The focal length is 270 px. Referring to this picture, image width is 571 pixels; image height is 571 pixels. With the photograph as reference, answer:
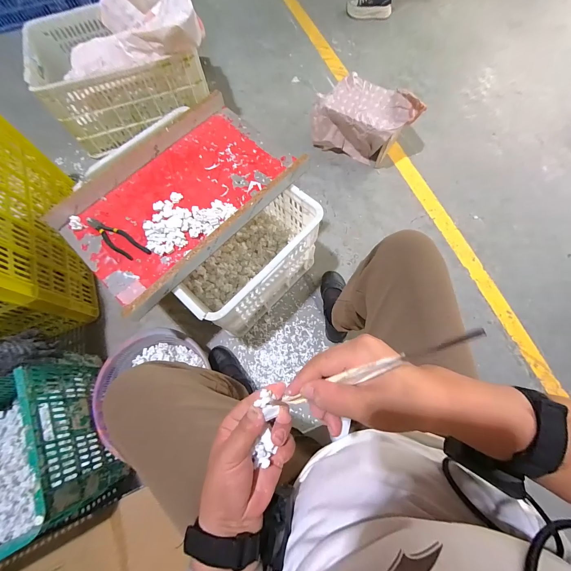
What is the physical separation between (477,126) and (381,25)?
2.613 ft

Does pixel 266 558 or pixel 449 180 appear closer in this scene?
pixel 266 558

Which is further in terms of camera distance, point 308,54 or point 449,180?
point 308,54

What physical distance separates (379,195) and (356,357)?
102.5cm

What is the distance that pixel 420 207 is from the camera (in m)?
1.060

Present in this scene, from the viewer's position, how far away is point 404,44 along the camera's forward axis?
4.431 feet

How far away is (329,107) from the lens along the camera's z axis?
39.94 inches

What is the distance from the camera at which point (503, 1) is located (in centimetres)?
149.8

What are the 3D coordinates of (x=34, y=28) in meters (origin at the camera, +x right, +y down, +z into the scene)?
(-0.910, -0.931, 0.983)

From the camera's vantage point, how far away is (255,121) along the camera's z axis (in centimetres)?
115.6

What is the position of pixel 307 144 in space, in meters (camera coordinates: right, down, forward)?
(0.096, -0.610, 1.173)

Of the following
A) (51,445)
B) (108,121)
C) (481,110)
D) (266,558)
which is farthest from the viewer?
(481,110)

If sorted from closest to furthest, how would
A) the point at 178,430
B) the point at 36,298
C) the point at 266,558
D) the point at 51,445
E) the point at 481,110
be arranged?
the point at 266,558
the point at 178,430
the point at 51,445
the point at 36,298
the point at 481,110

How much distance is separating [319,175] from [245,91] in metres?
0.538

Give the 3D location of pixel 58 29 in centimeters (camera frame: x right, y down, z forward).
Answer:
(-88.0, -99.2, 104.9)

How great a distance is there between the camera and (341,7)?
145.1cm

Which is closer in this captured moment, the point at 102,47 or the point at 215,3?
the point at 102,47

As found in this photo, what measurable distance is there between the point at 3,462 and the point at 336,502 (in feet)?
3.210

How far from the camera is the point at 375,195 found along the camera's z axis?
110.0 centimetres

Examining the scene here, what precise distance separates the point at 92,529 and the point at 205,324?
0.575m

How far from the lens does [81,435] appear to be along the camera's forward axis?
69.1cm

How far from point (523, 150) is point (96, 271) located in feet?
5.455

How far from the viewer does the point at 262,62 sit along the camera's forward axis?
133.5 cm
